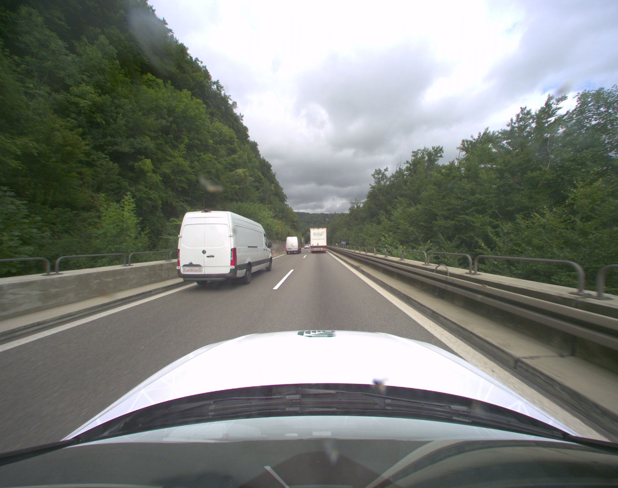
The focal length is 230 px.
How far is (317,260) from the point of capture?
20120 millimetres

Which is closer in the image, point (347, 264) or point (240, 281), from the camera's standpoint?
point (240, 281)

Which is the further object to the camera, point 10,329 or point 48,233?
point 48,233

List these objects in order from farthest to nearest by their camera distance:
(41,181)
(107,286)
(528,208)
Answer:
(528,208)
(41,181)
(107,286)

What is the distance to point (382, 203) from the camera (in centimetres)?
4468

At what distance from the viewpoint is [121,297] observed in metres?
6.21

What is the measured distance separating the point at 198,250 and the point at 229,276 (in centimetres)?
123

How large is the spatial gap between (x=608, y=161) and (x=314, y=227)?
91.2 ft

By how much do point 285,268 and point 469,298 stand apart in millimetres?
10664

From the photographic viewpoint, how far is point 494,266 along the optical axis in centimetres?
1031

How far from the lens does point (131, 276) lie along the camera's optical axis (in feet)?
23.9

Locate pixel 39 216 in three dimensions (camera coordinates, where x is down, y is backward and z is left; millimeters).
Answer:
(-1040, -9346, 11079)

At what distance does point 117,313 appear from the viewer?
17.5 ft

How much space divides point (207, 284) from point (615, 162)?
69.4 ft

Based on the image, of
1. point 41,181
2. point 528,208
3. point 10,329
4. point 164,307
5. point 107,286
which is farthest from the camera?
point 528,208

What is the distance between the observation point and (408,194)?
3335 centimetres

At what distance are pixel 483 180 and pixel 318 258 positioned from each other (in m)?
15.1

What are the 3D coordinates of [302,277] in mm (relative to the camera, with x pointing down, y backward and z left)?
(1559, -10430, 499)

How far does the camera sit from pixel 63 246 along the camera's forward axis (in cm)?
1039

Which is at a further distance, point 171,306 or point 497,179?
point 497,179

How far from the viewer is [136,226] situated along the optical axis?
37.8 ft

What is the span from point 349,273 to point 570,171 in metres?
15.7

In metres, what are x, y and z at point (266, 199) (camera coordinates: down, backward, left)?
(-12.88, -70.06, 14.28)
